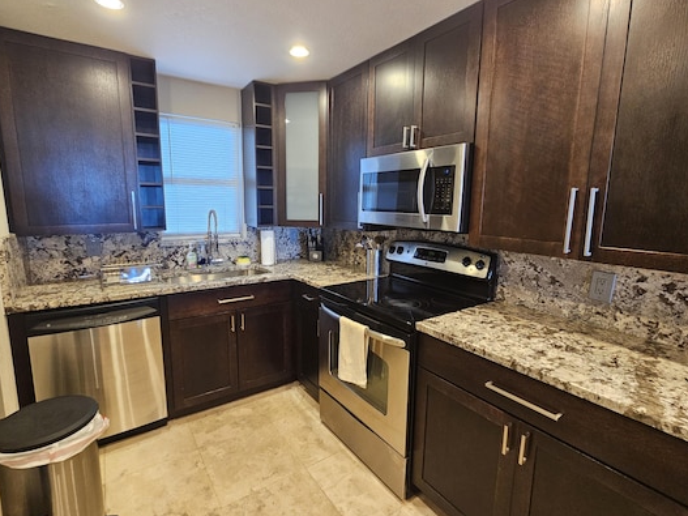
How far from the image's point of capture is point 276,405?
8.37 feet

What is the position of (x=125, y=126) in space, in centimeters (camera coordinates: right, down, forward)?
(-142, -86, 219)

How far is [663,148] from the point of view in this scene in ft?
3.80

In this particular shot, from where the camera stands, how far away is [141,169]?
2.49 m

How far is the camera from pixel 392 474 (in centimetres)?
182

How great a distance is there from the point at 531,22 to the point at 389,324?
143 centimetres

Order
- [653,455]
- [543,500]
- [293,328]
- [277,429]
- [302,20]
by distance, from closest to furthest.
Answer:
[653,455] < [543,500] < [302,20] < [277,429] < [293,328]

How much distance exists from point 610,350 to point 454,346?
55cm

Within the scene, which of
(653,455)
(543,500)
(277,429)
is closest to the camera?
(653,455)

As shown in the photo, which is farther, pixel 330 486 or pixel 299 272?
pixel 299 272

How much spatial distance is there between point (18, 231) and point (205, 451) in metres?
1.69

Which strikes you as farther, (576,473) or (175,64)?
(175,64)

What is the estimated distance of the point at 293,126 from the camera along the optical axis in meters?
2.74

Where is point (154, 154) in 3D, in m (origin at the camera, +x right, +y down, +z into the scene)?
(-1.42, -0.77, 2.52)

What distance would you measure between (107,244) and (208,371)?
1177 millimetres

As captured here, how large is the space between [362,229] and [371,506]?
162cm

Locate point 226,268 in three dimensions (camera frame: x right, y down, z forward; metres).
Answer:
(-1.01, 0.09, 2.90)

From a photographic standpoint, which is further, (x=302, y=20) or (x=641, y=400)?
(x=302, y=20)

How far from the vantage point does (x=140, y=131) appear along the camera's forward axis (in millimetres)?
2447

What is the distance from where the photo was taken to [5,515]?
1335mm

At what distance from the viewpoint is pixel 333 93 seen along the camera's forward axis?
259 cm

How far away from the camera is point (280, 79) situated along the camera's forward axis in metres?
2.63

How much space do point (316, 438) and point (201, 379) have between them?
0.88 metres
